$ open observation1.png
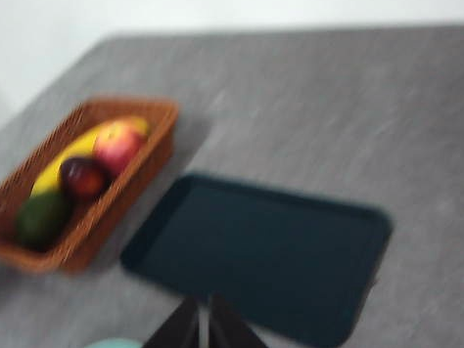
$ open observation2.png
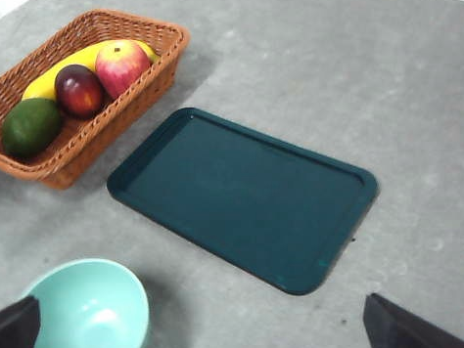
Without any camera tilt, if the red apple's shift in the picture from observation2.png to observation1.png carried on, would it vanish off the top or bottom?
bottom
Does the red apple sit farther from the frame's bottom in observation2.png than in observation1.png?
yes
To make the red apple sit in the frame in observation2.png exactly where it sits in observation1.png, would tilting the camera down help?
no
